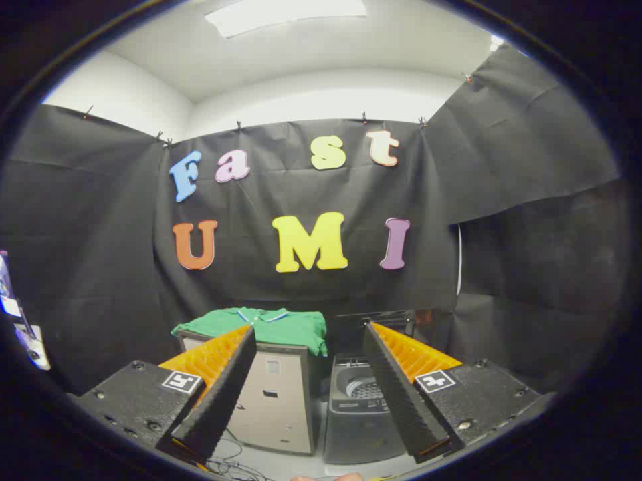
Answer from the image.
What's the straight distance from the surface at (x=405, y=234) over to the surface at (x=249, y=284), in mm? 879
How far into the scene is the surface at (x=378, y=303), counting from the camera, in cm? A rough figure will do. 107
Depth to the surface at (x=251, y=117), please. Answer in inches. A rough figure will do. 50
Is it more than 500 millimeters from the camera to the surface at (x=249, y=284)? Yes
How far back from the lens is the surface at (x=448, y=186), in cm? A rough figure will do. 94
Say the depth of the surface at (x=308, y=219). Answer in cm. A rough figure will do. 108
